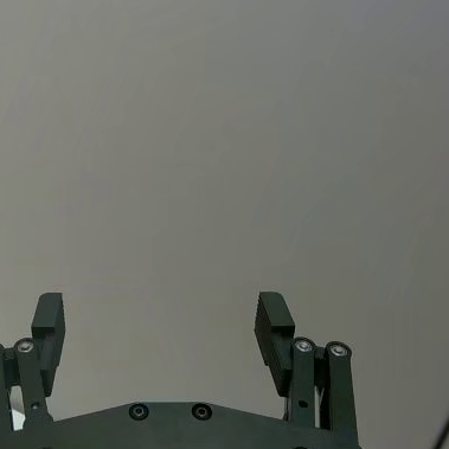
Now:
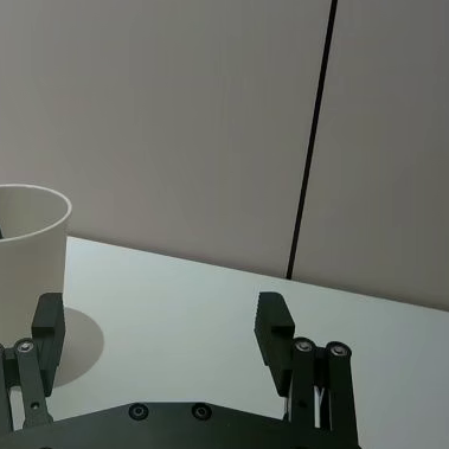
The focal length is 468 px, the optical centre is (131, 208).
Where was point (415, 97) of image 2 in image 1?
out of view
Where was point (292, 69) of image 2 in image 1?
[432, 354]
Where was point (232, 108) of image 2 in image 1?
hidden
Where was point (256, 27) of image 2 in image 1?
[393, 291]
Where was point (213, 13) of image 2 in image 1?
[336, 257]
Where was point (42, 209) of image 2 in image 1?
out of view
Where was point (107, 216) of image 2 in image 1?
hidden
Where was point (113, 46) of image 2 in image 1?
[185, 253]
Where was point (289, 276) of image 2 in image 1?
out of view
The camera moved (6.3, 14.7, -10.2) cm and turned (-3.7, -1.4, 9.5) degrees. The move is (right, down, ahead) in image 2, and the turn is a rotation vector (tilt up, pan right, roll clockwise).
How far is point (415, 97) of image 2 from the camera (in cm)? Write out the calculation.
In image 1: out of view, so can't triangulate
Estimated depth ≈ 34.2 cm
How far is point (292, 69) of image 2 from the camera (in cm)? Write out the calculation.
In image 1: (432, 354)
Lens distortion: small
Without the rotation = (432, 354) rotated by (3.7, 1.4, -9.5) degrees = (462, 271)
Shift in y = 271 - 69 = 202 px
Pixels from centre = 271 - 208 = 63 px
Depth = (focal length × move down - pixels from centre × move ahead) / shift = (468 × 14.7 - 63 × (-10.2)) / 202 = (6879.6 - (-642.6)) / 202 = 7522.2 / 202 = 37.2 cm
